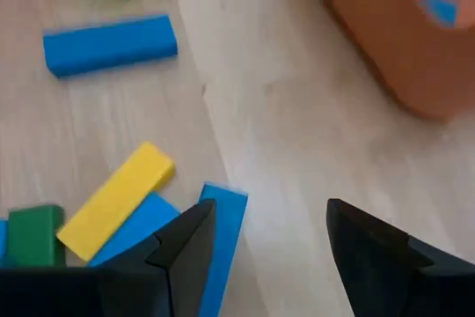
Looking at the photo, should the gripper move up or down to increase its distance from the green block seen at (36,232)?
Up
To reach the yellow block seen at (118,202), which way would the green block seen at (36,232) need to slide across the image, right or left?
Right
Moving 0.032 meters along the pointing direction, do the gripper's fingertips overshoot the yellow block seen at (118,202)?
No
